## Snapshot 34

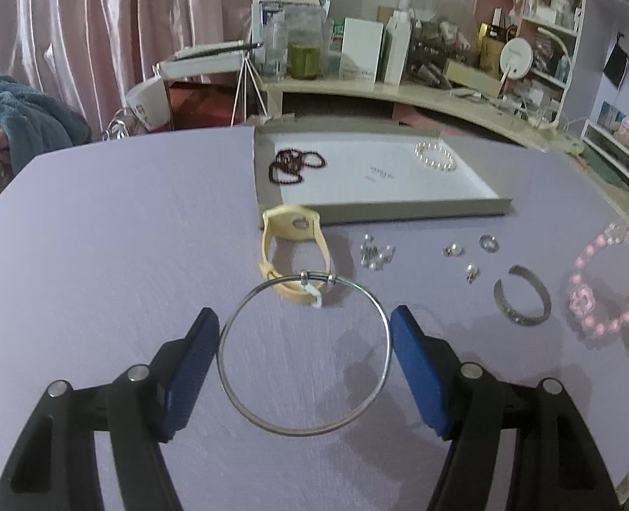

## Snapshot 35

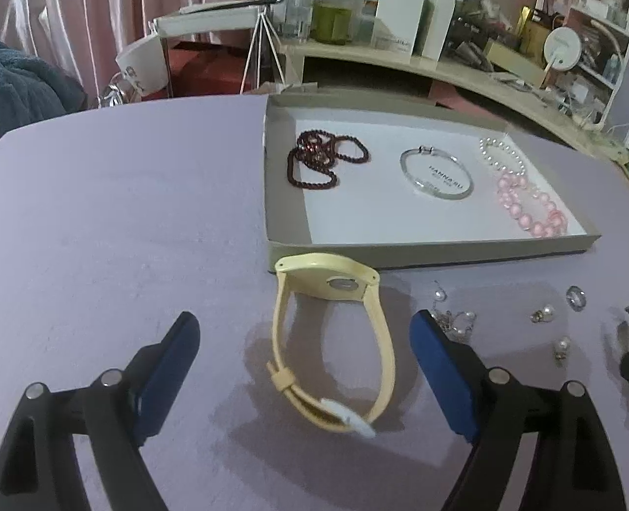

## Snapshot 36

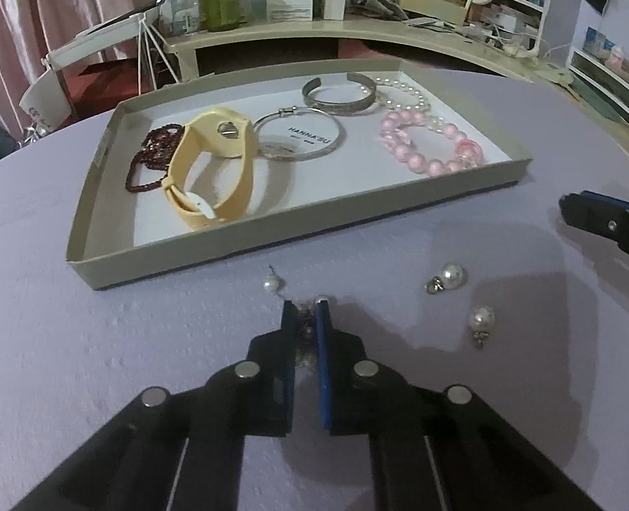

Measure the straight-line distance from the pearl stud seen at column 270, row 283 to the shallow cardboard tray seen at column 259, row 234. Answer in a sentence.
As the crow flies, the pearl stud seen at column 270, row 283 to the shallow cardboard tray seen at column 259, row 234 is 23mm.
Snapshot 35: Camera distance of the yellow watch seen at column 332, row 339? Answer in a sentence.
The yellow watch seen at column 332, row 339 appears at a camera distance of 148mm.
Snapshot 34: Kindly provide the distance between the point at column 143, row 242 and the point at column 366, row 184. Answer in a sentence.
Between the point at column 143, row 242 and the point at column 366, row 184, the distance is 249mm.
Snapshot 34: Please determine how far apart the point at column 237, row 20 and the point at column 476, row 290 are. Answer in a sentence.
distance from the point at column 237, row 20 to the point at column 476, row 290 is roughly 1062mm
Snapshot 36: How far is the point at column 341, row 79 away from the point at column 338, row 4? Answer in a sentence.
The actual distance between the point at column 341, row 79 and the point at column 338, row 4 is close to 508mm.
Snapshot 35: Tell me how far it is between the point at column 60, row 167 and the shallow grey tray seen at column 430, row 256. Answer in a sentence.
Measured point to point, the point at column 60, row 167 and the shallow grey tray seen at column 430, row 256 are 334mm apart.
